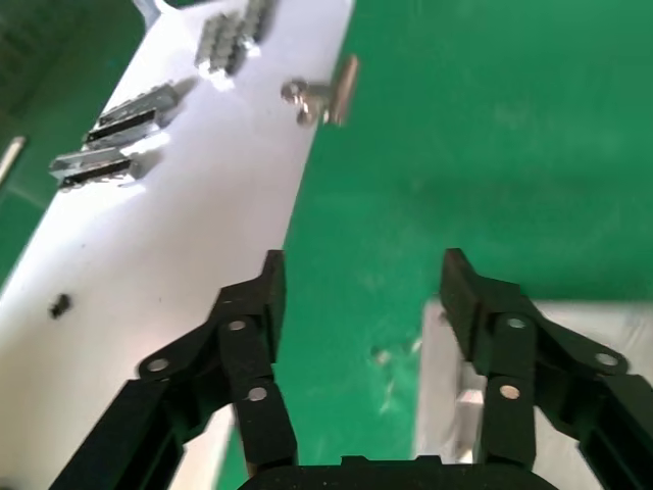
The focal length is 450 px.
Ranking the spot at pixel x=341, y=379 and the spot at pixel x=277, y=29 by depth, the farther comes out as the spot at pixel x=277, y=29.
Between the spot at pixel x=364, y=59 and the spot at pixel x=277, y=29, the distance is 308mm.
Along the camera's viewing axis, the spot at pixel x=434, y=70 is 344mm out.
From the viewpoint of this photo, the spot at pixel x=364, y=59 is 376mm away.
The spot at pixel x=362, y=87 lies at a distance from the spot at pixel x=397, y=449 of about 270mm.
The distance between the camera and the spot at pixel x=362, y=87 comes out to 361mm.
